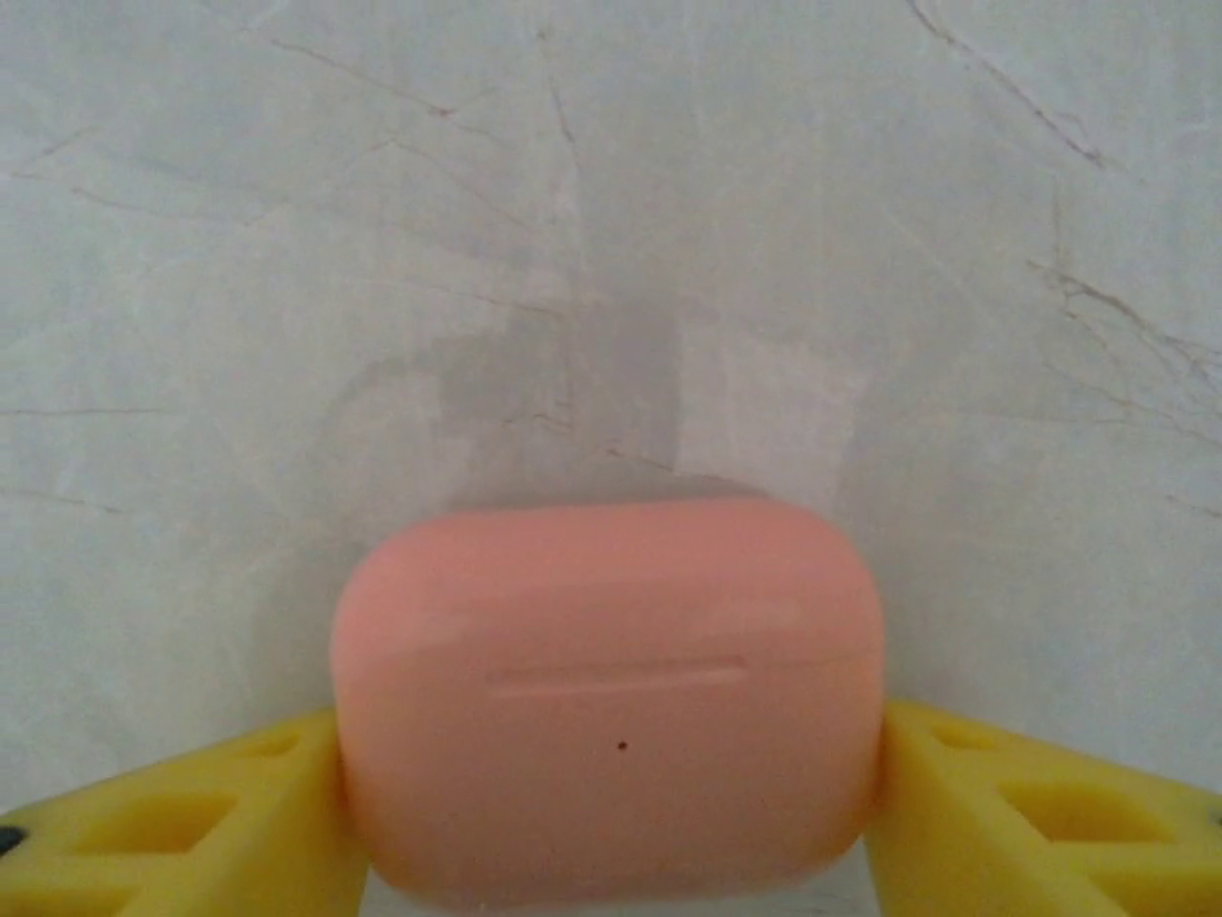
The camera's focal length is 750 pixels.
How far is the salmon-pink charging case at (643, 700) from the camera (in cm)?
7.7
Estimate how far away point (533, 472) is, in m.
0.093
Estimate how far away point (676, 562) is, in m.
0.075
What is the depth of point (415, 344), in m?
0.091
